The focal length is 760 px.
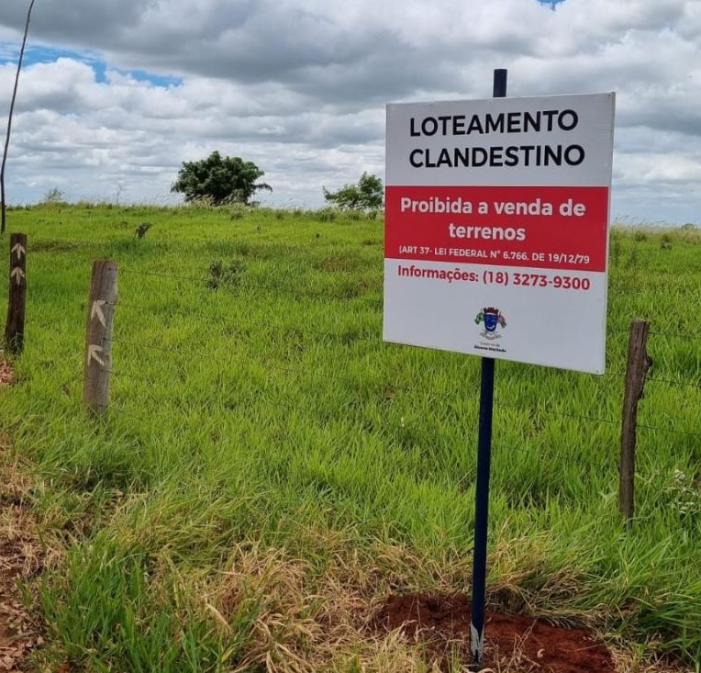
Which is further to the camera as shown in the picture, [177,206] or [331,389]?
[177,206]

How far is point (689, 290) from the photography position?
32.0ft

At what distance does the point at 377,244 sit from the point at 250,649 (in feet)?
43.4

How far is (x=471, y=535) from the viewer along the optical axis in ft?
12.6

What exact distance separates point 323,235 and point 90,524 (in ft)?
45.4

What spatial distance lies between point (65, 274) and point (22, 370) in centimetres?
521

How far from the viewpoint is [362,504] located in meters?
4.23

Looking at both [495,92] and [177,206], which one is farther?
[177,206]

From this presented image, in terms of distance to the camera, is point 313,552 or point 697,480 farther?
point 697,480

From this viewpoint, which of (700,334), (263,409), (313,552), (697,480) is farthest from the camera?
(700,334)

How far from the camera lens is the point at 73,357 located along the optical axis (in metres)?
7.42

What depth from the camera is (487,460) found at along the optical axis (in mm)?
3109

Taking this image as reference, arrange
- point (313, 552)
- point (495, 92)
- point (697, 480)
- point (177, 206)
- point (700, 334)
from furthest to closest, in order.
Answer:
point (177, 206) → point (700, 334) → point (697, 480) → point (313, 552) → point (495, 92)

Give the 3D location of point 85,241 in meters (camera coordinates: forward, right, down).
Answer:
(16.77, -5.87, -2.12)

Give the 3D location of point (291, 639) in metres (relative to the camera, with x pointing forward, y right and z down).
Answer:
(3.04, -0.24, 1.21)

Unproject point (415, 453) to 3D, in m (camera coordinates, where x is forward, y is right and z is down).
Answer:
(4.97, 0.42, 0.76)

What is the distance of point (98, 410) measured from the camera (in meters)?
5.59

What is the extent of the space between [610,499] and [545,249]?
2032 mm

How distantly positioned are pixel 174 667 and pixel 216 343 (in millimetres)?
5190

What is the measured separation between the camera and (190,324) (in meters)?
8.64

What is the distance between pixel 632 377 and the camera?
4071mm

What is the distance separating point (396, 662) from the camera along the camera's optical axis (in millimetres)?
2831

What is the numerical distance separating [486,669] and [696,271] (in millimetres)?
10353
